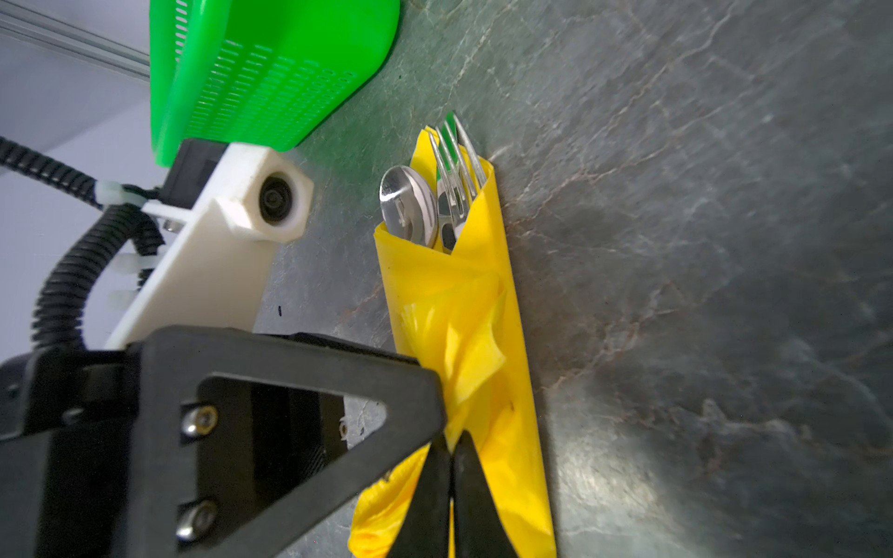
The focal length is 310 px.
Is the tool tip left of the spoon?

No

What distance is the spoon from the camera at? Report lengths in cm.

About 15.6 cm.

